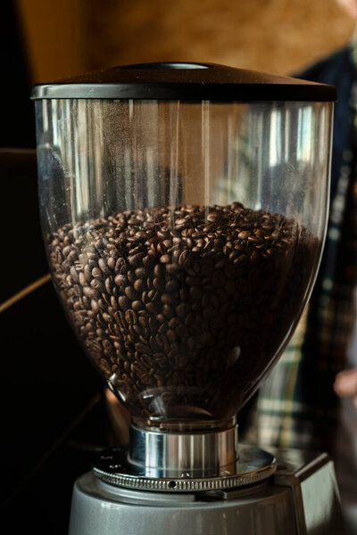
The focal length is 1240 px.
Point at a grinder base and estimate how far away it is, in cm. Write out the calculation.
Pixel: (217, 508)
Edges: (72, 514), (337, 497)
Apparent span = sqrt((337 - 72)**2 + (514 - 497)**2) = 266 px
True span ~ 17.6 cm
Distance = focal length * true span / apparent span = 1240 * 17.6 / 266 = 82.0 cm
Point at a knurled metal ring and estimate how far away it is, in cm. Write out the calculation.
Pixel: (145, 479)
Edges: (95, 473), (275, 470)
Apparent span = sqrt((275 - 95)**2 + (473 - 470)**2) = 180 px
True span ~ 12.1 cm
Distance = focal length * true span / apparent span = 1240 * 12.1 / 180 = 83.4 cm
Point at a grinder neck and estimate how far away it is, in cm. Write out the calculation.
Pixel: (185, 451)
Edges: (129, 450), (237, 452)
Apparent span = sqrt((237 - 129)**2 + (452 - 450)**2) = 108 px
True span ~ 7.3 cm
Distance = focal length * true span / apparent span = 1240 * 7.3 / 108 = 83.8 cm
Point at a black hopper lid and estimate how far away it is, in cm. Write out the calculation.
Pixel: (184, 83)
Edges: (37, 86), (334, 88)
Apparent span = sqrt((334 - 37)**2 + (88 - 86)**2) = 297 px
True span ~ 18.6 cm
Distance = focal length * true span / apparent span = 1240 * 18.6 / 297 = 77.7 cm
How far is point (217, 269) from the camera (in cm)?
79.2
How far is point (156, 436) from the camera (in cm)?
83.7
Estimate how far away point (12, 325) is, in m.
0.958
